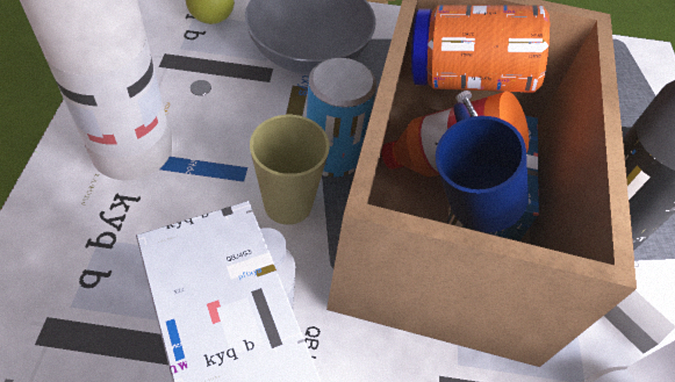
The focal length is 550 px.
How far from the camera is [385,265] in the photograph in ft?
1.408

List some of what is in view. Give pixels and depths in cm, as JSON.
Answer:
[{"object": "bowl", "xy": [309, 22], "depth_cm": 74.4}, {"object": "can", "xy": [342, 110], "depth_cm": 51.9}, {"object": "jar", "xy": [481, 48], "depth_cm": 49.3}]

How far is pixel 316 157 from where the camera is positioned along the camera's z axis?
545 mm

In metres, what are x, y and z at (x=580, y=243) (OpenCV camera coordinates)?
(0.194, 0.042, 0.450)

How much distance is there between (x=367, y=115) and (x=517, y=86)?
0.142m

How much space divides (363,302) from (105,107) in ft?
0.956

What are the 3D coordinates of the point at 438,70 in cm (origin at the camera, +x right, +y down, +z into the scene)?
(9.4, -11.2, 51.2)

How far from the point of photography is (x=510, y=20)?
490mm

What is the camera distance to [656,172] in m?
0.472

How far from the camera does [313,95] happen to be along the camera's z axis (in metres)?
0.524

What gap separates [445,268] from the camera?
1.351ft

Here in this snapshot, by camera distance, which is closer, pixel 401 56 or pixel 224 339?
pixel 224 339

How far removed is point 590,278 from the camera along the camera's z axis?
1.234 feet

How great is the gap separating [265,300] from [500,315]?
240 millimetres

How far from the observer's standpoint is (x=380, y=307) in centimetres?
49.2

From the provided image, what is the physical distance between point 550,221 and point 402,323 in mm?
173
